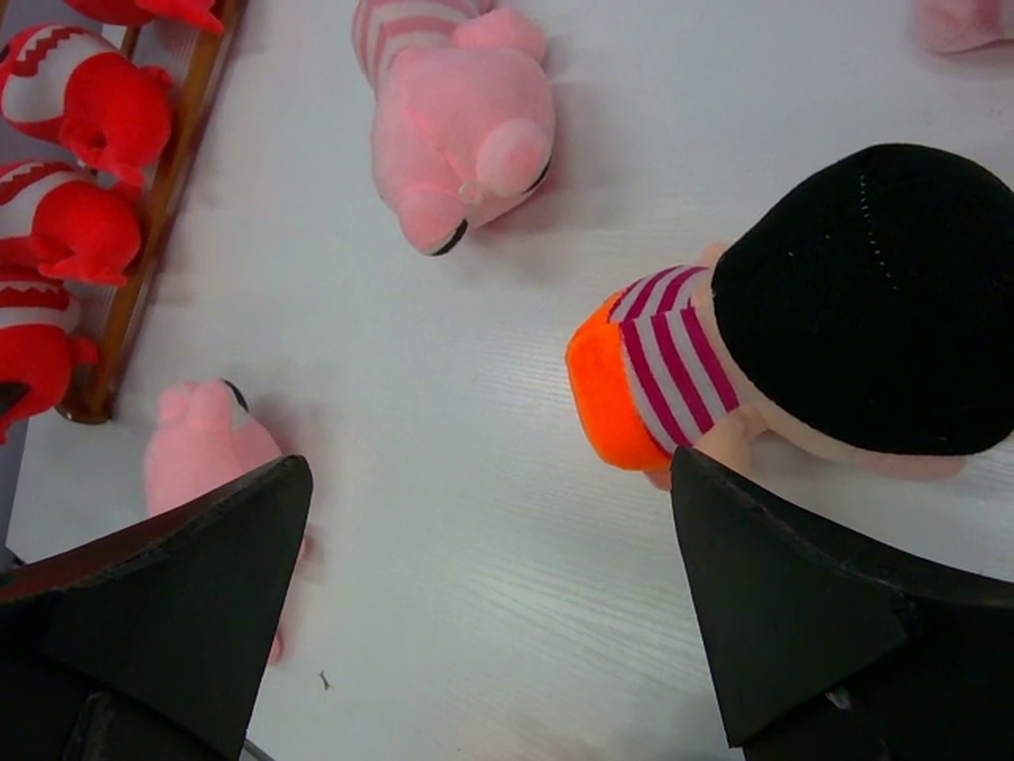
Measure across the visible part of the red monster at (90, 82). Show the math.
Real size ~ 10.1 cm
Edge pixels: (60, 144), (110, 44)
Size in the image = sqrt((110 - 60)**2 + (144 - 44)**2) = 112 px
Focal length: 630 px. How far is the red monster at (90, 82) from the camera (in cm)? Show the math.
Depth = focal length * real size / size in the image = 630 * 10.1 / 112 = 56.8 cm
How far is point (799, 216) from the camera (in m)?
0.200
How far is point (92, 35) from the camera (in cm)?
55.5
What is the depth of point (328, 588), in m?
0.423
